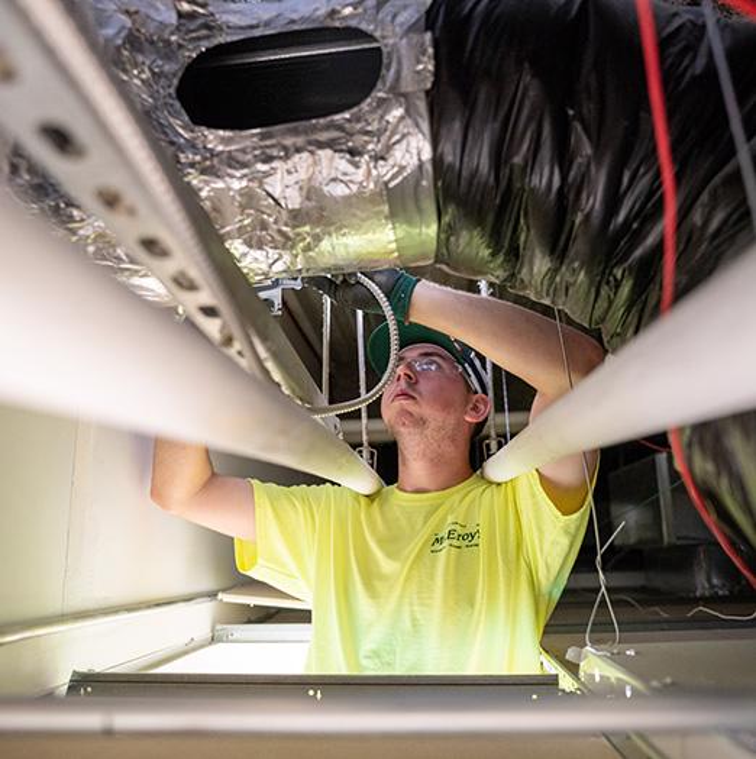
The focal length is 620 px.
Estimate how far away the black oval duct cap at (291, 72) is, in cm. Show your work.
Opposite edges: (175, 96), (382, 62)
Physical size ≈ 22.3 cm
Apparent size = √((382 − 175)² + (96 − 62)²) = 210 px
Distance from the camera = focal length × physical size / apparent size = 620 × 22.3 / 210 = 65.8 cm
